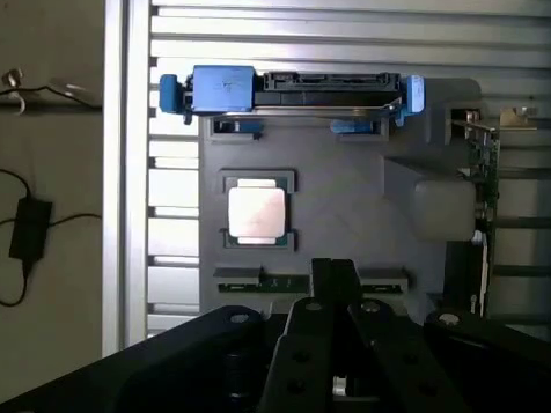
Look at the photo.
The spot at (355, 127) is three centimetres above the table.
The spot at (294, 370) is twenty-eight centimetres above the table.
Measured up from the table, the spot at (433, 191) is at fifteen centimetres.
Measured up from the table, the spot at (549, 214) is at zero centimetres.
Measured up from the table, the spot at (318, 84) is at sixteen centimetres.
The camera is thirty-six centimetres above the table.
